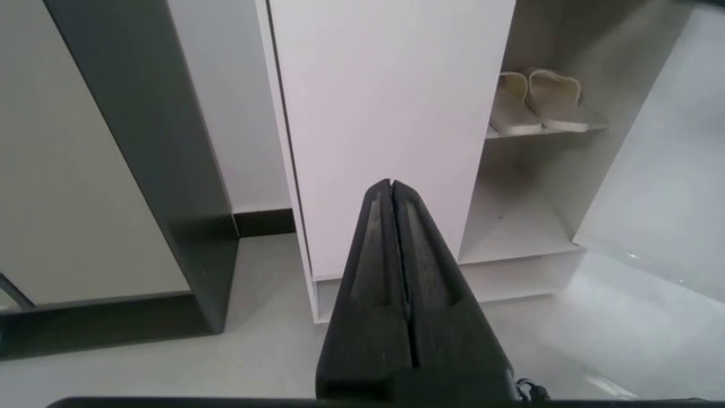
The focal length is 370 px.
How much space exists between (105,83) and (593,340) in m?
0.787

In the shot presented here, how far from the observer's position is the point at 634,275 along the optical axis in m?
0.717

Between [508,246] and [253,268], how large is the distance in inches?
18.82

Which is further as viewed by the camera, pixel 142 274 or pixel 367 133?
pixel 142 274

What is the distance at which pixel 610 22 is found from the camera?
502 mm

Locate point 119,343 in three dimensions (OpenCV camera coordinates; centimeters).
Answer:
(-40.0, 22.4, 60.7)

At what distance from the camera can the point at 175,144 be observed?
511mm

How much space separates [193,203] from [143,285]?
13.4 centimetres

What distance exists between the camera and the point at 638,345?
0.627 metres

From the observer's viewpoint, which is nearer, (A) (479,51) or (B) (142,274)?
(A) (479,51)

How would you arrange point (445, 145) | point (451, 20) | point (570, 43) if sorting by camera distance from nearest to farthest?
1. point (451, 20)
2. point (445, 145)
3. point (570, 43)

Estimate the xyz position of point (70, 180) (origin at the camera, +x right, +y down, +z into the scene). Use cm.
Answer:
(-31.7, -3.1, 40.0)

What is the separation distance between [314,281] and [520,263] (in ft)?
1.253

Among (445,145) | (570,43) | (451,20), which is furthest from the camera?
(570,43)

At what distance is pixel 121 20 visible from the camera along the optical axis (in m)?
0.393

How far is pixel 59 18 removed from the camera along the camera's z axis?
11.95 inches

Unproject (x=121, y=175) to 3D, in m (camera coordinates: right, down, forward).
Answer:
(-0.262, -0.037, 0.402)

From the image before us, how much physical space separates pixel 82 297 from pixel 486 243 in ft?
2.026

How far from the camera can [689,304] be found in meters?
0.680

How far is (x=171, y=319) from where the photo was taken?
1.962 ft

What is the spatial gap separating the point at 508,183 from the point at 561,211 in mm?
115

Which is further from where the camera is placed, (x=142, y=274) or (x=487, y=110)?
(x=142, y=274)

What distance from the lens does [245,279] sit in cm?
71.8
